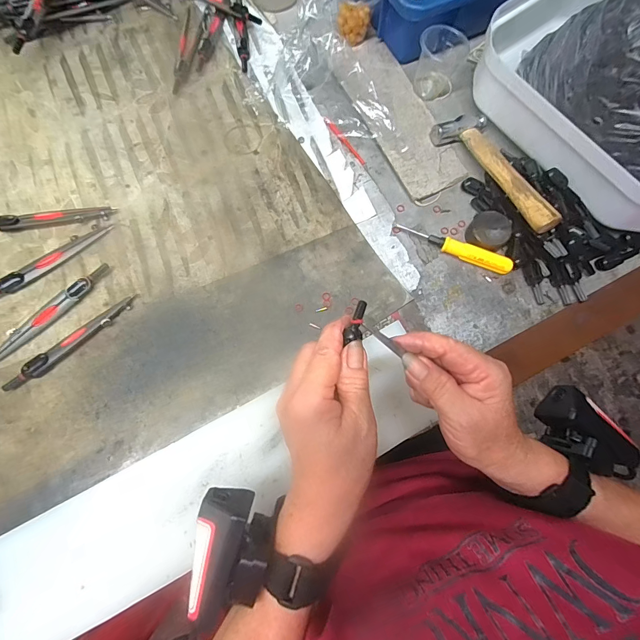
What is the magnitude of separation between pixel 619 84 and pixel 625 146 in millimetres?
51

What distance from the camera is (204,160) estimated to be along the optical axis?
0.389 metres

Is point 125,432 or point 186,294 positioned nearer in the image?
point 125,432

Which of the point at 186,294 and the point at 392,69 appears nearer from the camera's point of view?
the point at 186,294

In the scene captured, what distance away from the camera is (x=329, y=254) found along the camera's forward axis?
0.364 m

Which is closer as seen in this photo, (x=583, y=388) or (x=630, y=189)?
(x=630, y=189)

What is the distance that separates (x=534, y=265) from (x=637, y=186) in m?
0.097

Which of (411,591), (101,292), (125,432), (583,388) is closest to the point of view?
(411,591)

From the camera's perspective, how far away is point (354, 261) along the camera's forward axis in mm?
364

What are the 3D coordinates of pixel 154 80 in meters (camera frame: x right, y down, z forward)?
(-0.189, -0.274, 0.417)

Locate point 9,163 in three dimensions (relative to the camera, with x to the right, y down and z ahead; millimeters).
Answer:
(-327, -165, 383)

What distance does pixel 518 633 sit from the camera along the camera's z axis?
17.9 centimetres

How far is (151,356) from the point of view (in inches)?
13.19

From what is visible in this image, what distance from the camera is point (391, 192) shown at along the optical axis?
15.24 inches

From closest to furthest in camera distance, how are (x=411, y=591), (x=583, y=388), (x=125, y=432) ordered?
(x=411, y=591) → (x=125, y=432) → (x=583, y=388)

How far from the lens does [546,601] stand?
18.7 cm

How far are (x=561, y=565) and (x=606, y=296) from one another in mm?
271

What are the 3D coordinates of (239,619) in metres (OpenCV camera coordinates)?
(-0.048, 0.181, 0.220)

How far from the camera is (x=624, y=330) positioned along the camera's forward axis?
3.417 ft

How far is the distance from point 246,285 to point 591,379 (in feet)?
3.497

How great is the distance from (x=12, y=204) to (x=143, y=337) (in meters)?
0.202

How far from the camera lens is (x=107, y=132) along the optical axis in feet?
1.299

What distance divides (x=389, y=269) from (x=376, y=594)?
260mm
